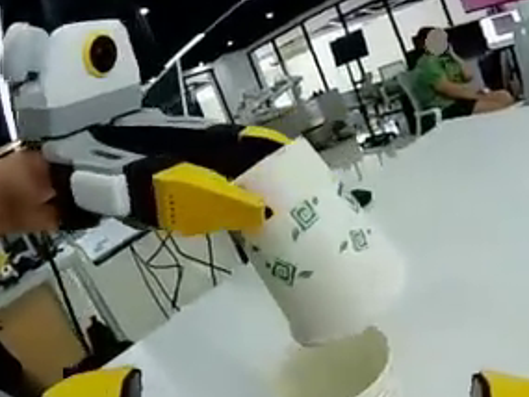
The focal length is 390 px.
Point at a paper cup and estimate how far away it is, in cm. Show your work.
Pixel: (327, 266)
Edges: (264, 160), (364, 327)
Apparent size = √((364 - 264)² + (327 - 160)²) = 195 px
True size ≈ 8.6 cm
Depth = focal length · true size / apparent size = 390 · 8.6 / 195 = 17.2 cm
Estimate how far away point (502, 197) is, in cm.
56.0
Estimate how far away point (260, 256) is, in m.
0.17
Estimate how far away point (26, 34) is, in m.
0.17
